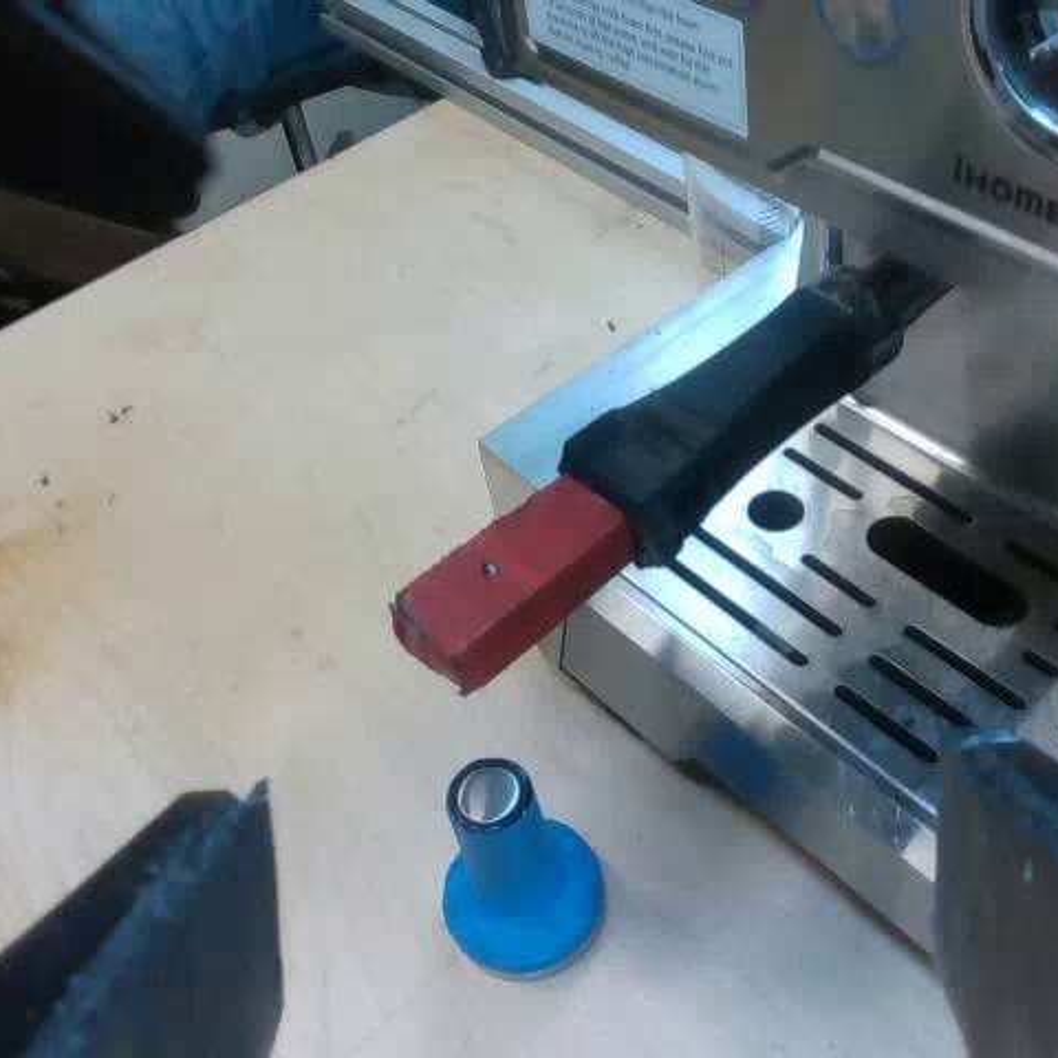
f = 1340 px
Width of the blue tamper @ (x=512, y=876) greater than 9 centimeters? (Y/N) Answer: N
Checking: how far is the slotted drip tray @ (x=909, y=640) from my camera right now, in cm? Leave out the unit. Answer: 41
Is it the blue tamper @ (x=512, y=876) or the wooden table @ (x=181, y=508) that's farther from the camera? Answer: wooden table
